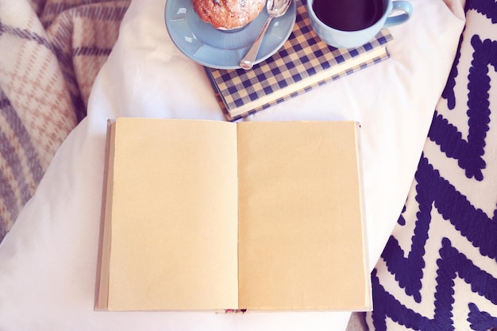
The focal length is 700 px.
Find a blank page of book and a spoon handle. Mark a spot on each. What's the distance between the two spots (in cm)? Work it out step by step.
Blank page of book: at (173, 217), depth ≈ 71.7 cm
Spoon handle: at (254, 48), depth ≈ 77.3 cm
Offset across the image ≈ 20.2 cm
Depth offset = 77.3 − 71.7 = 5.6 cm
Distance = √(offset across the image² + depth offset²) = √(20.2² + 5.6²) = 21.0 cm
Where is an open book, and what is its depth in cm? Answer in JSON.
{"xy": [231, 216], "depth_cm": 72.6}
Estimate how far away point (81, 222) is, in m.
0.748
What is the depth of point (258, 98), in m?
0.777
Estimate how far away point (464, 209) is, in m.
0.752
